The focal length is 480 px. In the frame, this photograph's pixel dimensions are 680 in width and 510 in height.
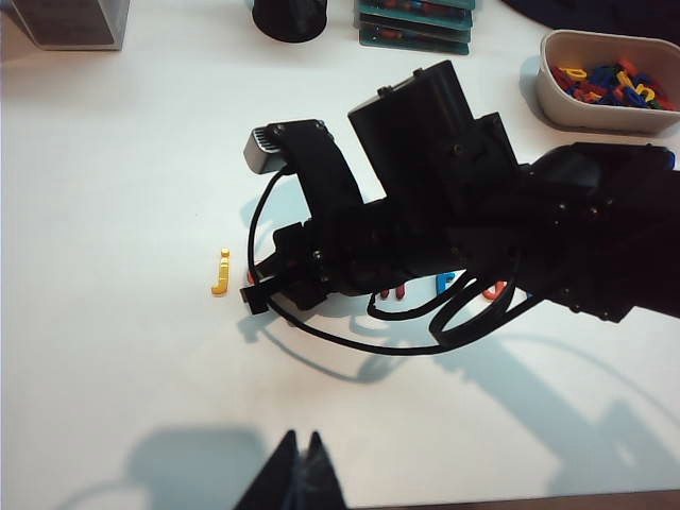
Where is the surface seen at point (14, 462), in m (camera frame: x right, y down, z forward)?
(-0.230, 0.142, 0.330)

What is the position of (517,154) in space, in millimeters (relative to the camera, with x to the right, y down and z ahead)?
(179, -108, 514)

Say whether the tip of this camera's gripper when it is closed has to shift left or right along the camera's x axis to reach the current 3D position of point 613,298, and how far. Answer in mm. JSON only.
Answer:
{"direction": "right", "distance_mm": 111}

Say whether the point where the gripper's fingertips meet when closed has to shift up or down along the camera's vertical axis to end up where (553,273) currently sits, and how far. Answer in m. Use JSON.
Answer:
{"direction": "up", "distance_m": 0.031}

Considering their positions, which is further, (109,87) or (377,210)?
(109,87)

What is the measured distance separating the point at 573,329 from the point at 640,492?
134mm

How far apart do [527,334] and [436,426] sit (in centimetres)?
11.8

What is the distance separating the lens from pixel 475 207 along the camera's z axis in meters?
0.235

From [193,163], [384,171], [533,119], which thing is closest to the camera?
[384,171]

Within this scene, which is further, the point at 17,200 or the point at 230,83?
the point at 230,83

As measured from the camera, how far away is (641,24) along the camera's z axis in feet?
1.858

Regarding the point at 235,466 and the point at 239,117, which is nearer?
the point at 235,466

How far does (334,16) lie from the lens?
57.0 cm

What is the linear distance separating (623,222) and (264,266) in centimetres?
26.1

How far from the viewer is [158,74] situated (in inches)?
19.57

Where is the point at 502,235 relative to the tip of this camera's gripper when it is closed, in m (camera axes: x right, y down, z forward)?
(0.078, -0.047, 0.121)

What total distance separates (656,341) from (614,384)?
0.064 meters

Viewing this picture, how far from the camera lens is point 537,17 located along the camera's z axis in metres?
0.612

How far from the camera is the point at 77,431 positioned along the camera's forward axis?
344 mm

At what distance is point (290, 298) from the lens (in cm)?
34.4

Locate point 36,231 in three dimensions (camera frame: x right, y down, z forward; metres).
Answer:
(-0.262, -0.021, 0.406)

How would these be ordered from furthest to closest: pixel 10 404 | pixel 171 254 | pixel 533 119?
1. pixel 533 119
2. pixel 171 254
3. pixel 10 404

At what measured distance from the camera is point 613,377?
41.6 centimetres

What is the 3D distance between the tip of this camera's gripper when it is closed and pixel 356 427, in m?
0.291

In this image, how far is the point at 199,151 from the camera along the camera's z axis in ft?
1.519

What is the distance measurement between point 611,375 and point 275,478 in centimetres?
41.5

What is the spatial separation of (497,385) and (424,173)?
23.0 cm
